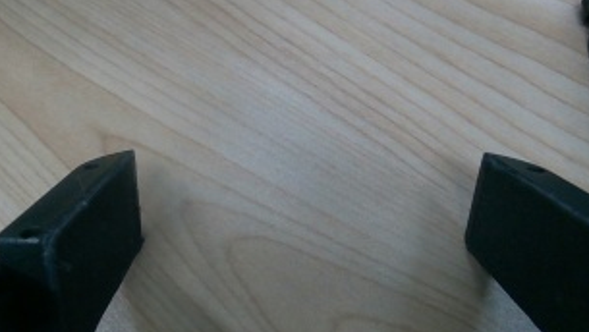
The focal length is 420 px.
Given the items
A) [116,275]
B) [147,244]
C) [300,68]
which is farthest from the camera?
[300,68]

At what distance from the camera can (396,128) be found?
0.388ft

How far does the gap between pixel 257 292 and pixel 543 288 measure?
0.055 metres

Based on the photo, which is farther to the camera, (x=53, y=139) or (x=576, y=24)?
(x=576, y=24)

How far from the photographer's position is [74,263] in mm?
62

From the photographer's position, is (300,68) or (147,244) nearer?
(147,244)

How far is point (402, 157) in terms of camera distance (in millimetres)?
114

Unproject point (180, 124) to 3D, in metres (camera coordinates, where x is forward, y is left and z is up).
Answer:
(0.114, 0.032, 0.012)

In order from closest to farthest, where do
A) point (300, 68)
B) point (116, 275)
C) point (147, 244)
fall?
point (116, 275), point (147, 244), point (300, 68)

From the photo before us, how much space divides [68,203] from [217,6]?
9.2cm

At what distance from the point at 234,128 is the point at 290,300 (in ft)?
0.156

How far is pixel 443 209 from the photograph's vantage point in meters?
0.108

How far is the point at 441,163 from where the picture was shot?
0.114m

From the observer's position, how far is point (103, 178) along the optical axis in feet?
0.238

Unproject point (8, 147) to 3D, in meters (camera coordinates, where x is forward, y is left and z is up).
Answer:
(0.108, 0.078, 0.005)

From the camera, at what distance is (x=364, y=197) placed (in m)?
0.108

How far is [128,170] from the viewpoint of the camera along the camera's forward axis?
0.268 feet

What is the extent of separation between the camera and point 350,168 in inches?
4.39

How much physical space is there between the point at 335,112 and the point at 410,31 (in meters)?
0.041

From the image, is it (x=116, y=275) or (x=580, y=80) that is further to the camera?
(x=580, y=80)

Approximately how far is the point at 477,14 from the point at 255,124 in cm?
8.3

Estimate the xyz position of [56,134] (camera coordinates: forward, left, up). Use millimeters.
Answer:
(111, 66, 9)
